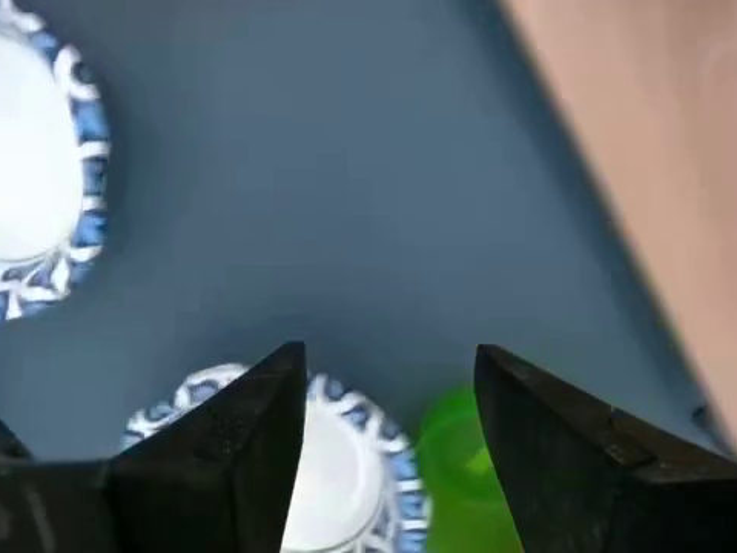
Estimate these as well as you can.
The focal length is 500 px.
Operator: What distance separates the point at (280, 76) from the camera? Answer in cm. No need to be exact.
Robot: 26 cm
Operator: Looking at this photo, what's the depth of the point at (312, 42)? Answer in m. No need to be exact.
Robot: 0.25 m
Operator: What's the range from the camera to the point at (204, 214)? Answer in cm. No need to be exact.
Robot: 28 cm
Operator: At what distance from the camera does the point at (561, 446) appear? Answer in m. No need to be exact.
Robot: 0.07 m
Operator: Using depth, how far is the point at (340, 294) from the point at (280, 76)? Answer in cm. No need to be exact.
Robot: 12 cm
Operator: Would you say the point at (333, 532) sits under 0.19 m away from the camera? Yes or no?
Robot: no
